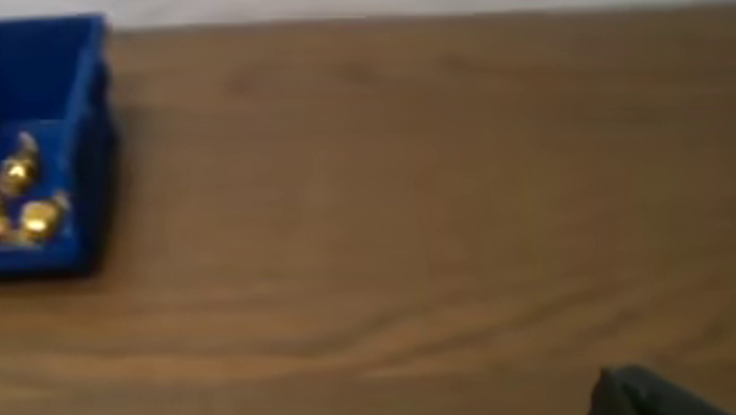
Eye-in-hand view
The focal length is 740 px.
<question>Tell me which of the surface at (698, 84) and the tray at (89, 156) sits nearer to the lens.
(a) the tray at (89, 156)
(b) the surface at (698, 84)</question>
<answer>a</answer>
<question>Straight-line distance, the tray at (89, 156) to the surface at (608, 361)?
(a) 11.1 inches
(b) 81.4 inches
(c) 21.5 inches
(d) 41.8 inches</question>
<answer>a</answer>
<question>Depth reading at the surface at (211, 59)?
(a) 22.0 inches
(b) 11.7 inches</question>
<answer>a</answer>
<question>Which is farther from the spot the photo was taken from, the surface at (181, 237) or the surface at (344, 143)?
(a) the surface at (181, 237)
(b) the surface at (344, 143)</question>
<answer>b</answer>
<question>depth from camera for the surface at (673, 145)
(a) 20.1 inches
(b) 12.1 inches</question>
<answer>a</answer>
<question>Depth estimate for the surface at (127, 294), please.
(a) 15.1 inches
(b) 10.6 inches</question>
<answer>a</answer>
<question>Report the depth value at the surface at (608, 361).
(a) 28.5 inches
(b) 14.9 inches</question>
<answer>b</answer>
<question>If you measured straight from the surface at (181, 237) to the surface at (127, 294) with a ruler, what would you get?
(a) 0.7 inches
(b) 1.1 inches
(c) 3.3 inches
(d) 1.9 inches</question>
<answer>d</answer>
